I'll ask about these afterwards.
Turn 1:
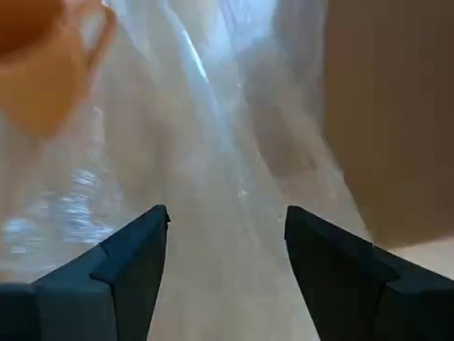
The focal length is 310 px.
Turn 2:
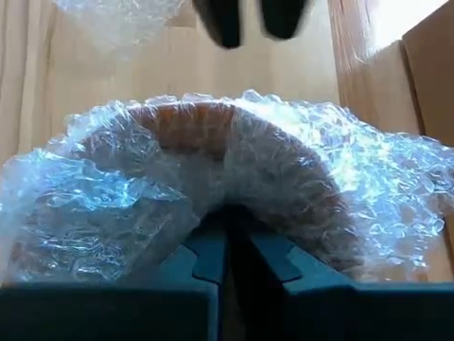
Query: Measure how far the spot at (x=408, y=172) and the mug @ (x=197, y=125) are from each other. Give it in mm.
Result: 72
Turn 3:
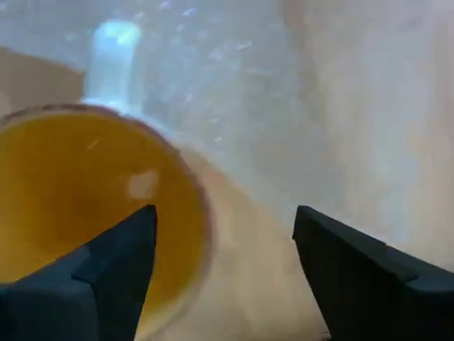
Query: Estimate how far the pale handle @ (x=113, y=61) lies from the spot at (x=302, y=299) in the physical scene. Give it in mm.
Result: 208
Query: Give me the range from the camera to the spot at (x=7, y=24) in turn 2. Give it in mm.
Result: 144
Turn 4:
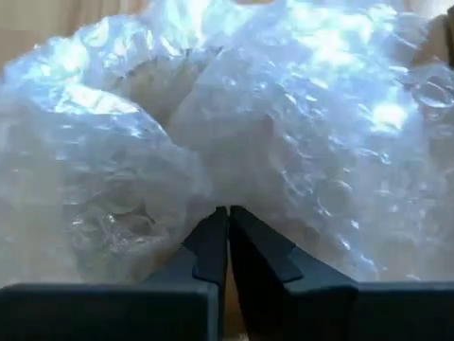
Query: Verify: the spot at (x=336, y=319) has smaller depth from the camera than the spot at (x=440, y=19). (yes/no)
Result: yes
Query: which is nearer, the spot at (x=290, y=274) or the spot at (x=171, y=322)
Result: spot at (x=171, y=322)
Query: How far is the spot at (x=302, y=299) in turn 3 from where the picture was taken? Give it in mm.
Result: 232
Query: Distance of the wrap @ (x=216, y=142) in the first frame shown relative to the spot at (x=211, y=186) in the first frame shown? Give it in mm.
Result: 38
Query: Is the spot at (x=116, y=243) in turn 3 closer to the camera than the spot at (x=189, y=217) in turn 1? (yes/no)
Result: yes
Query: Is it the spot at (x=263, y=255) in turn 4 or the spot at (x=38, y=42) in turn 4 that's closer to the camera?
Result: spot at (x=263, y=255) in turn 4
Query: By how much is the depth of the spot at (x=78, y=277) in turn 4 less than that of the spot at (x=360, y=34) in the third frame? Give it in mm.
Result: 81
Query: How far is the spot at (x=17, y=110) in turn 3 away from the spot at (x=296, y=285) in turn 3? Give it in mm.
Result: 215
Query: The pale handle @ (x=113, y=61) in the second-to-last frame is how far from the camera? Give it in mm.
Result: 167
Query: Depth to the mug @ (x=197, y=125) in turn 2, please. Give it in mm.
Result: 90
